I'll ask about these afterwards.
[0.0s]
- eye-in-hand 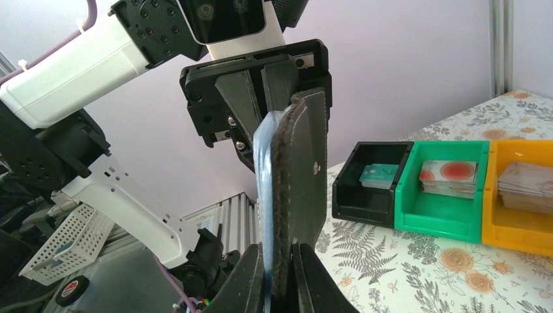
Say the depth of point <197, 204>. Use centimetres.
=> 80.2
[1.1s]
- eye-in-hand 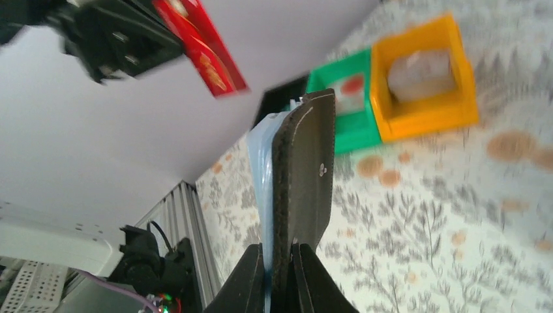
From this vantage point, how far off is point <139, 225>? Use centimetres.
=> 76.5
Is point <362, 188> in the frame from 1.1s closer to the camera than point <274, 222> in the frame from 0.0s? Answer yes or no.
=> no
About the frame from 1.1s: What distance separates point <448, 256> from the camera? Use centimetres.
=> 30.4
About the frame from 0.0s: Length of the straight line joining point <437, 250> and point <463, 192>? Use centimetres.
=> 12.2
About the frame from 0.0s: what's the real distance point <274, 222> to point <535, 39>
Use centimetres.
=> 79.2
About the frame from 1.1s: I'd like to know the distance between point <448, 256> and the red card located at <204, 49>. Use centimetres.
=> 32.3
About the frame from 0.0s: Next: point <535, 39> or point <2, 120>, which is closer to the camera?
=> point <2, 120>
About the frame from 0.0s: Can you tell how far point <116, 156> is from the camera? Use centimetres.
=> 70.1
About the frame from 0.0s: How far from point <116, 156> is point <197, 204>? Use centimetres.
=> 24.4
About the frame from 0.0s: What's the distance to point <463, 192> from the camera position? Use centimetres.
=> 48.6
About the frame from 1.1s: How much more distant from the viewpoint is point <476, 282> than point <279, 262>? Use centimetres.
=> 20.0
